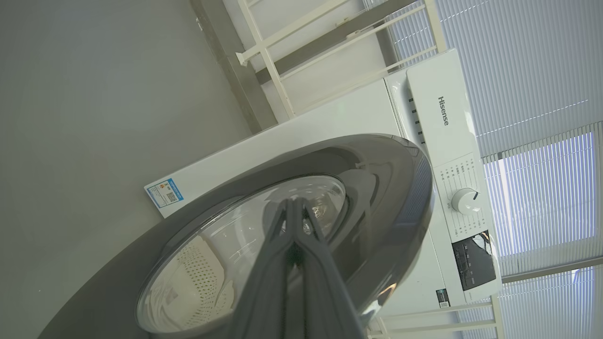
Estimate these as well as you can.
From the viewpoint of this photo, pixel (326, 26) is 1.115 meters away.
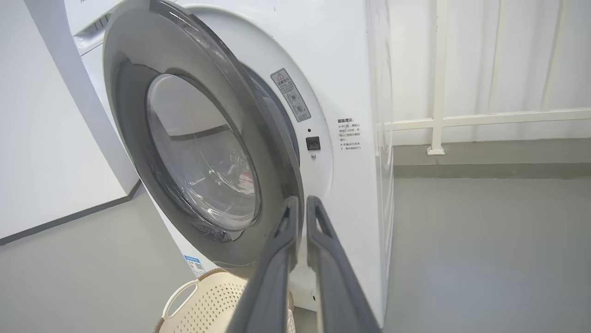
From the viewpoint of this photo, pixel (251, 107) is 0.198 meters away.
